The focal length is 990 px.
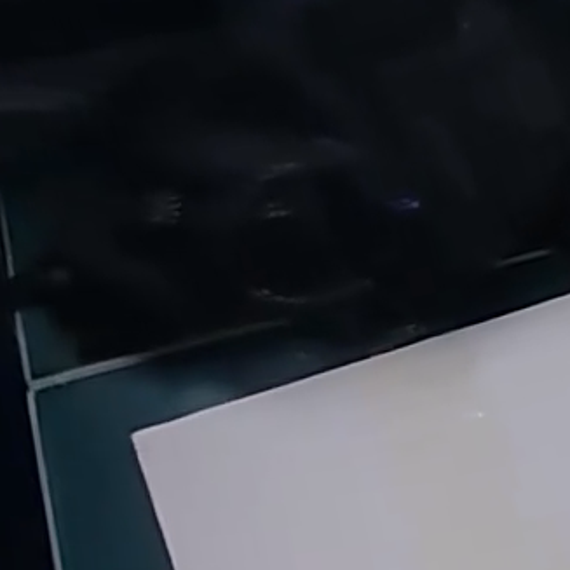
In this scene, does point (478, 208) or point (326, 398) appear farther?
point (478, 208)

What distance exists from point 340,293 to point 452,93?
0.10m

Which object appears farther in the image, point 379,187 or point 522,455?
point 379,187

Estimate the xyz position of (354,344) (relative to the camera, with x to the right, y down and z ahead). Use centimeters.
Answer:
(2.8, 2.4, 39.0)

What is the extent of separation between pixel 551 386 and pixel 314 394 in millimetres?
92

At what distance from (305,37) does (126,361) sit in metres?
0.17

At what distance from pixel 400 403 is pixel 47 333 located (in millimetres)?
148

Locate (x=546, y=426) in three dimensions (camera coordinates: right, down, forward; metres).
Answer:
(0.099, 0.053, 0.364)

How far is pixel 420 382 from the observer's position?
376mm

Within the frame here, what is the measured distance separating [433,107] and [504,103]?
0.03 metres

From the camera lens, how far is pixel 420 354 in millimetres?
385

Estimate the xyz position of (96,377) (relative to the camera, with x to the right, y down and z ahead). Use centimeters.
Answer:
(-7.3, 3.6, 39.2)

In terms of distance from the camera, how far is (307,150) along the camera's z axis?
0.41 metres

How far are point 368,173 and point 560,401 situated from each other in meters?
0.12

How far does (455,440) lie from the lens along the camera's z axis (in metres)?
0.36

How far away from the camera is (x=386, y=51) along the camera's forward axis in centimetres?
43.0

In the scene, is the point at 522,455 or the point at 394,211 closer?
the point at 522,455

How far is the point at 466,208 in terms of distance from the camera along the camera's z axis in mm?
413

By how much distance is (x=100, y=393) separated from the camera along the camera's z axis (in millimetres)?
389

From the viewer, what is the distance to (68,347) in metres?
0.40

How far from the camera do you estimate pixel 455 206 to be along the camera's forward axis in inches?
16.23
